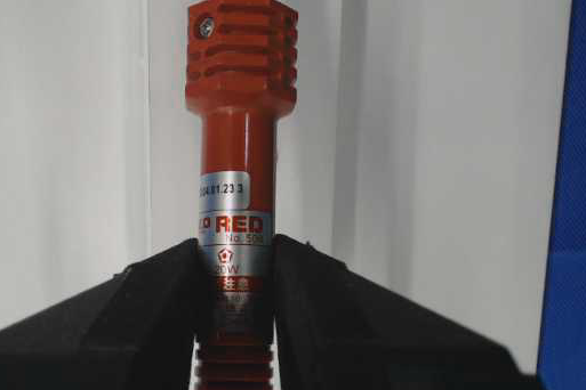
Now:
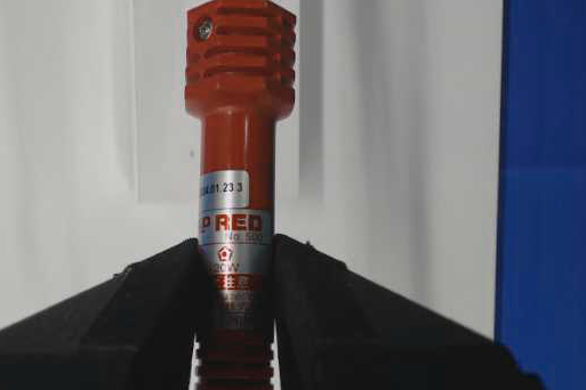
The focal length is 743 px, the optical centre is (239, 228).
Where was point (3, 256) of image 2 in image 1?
hidden
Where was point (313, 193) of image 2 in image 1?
hidden
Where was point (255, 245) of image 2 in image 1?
moved
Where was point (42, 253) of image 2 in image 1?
hidden
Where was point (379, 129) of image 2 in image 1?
[418, 218]
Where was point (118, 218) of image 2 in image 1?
hidden
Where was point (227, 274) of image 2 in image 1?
moved
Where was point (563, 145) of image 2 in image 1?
out of view
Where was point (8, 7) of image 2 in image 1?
[7, 95]
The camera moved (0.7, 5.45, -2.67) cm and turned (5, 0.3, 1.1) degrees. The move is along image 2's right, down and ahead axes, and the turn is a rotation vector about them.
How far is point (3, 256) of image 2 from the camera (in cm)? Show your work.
Match in image 1: hidden, so can't triangulate
Depth ≈ 25.6 cm
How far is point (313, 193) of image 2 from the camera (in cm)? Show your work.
Match in image 1: hidden, so can't triangulate
Depth ≈ 27.6 cm
